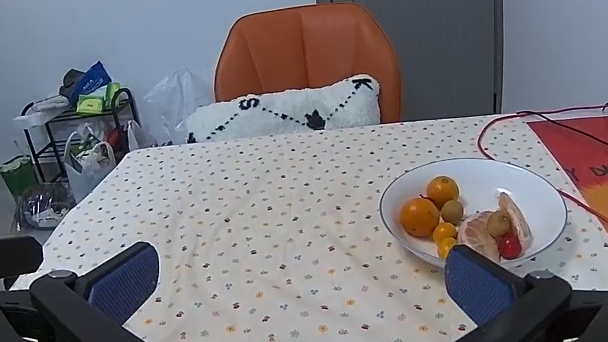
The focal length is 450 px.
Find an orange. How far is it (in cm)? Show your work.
Position in the image: (418, 213)
Edge pixels: (399, 217), (439, 217)
Span in pixels = 439 - 399 = 40 px
Physical span ≈ 4.2 cm
Distance from the camera = focal length * physical span / span in pixels = 450 * 4.2 / 40 = 47.2 cm
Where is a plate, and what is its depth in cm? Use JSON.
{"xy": [482, 178], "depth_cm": 51.8}
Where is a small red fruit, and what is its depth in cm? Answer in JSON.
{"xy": [508, 246], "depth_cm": 39.8}
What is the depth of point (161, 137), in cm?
220.0
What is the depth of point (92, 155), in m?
1.857
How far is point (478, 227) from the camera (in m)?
0.434
